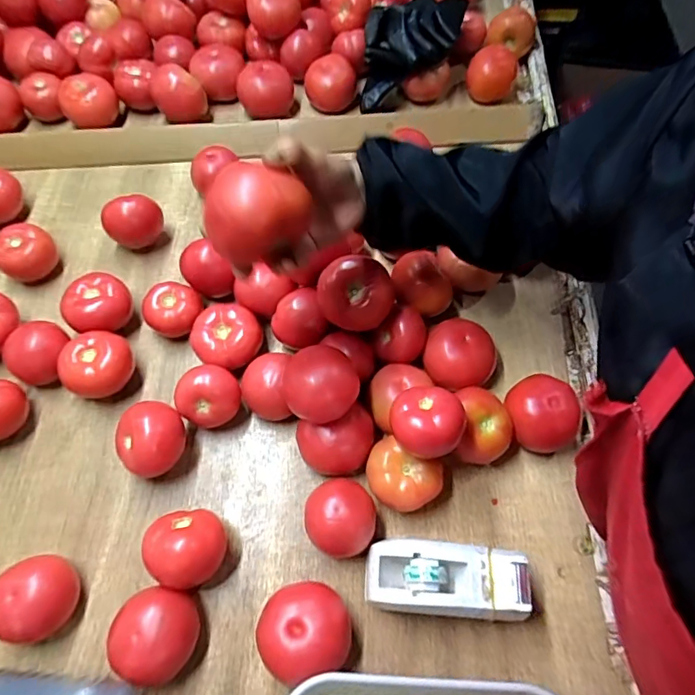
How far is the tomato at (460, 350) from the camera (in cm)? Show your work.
Edges: (423, 354), (497, 354)
Physical size ≈ 8.3 cm
Size in the image = 497 - 423 = 74 px
Focal length ≈ 490 px
Depth = focal length × physical size / size in the image = 490 × 8.3 / 74 = 55.0 cm
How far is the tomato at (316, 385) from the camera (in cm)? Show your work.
Edges: (320, 344), (320, 425)
Physical size ≈ 8.0 cm
Size in the image = 425 - 344 = 81 px
Depth = focal length × physical size / size in the image = 490 × 8.0 / 81 = 48.4 cm
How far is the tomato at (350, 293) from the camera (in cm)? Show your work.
Edges: (316, 294), (395, 294)
Physical size ≈ 8.4 cm
Size in the image = 395 - 316 = 79 px
Depth = focal length × physical size / size in the image = 490 × 8.4 / 79 = 52.1 cm
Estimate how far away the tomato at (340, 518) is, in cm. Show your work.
Edges: (340, 477), (340, 560)
Physical size ≈ 8.0 cm
Size in the image = 560 - 477 = 83 px
Depth = focal length × physical size / size in the image = 490 × 8.0 / 83 = 47.2 cm
